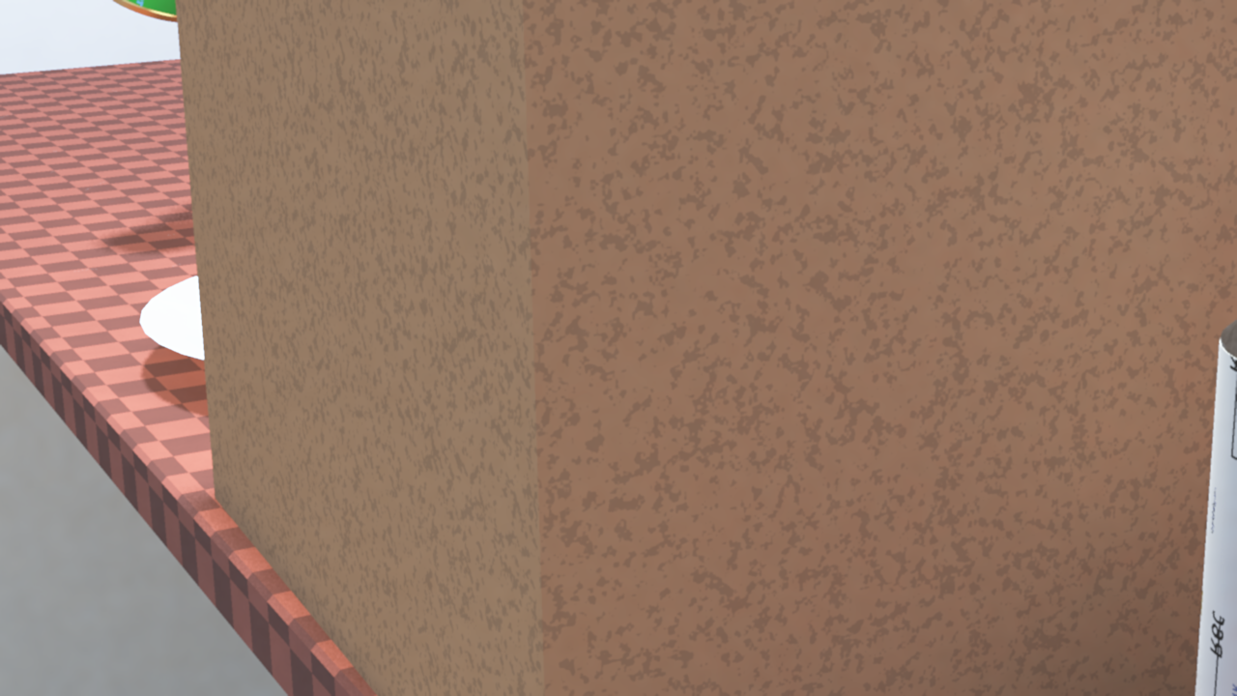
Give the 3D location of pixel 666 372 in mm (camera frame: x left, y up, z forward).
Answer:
(-10, -5, 447)

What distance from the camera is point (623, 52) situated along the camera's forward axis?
1.387ft

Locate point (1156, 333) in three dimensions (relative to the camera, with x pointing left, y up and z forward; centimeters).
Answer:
(-13.3, 0.3, 50.4)

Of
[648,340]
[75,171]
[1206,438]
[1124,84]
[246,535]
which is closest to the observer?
[648,340]

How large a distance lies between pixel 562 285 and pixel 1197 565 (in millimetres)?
203

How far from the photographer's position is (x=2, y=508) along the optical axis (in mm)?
1797

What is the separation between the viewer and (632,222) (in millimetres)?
434

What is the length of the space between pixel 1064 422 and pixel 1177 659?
0.271 ft

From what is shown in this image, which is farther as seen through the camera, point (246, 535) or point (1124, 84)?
point (246, 535)

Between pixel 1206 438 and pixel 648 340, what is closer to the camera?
pixel 648 340

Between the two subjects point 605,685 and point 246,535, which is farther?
point 246,535

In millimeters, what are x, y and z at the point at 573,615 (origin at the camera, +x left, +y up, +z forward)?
(10, -59, 452)

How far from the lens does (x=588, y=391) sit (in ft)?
1.44

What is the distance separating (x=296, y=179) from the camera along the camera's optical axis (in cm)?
57.7

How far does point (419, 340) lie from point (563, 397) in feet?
0.24

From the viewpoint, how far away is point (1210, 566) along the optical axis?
451 millimetres

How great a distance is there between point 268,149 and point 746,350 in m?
0.20

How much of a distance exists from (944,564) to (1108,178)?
0.329 ft

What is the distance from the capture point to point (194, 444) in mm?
787

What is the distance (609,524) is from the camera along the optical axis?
0.45 m

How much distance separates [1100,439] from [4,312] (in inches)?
25.63

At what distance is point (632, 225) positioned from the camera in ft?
1.42

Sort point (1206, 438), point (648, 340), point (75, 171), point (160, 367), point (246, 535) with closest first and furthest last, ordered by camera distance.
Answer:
point (648, 340), point (1206, 438), point (246, 535), point (160, 367), point (75, 171)
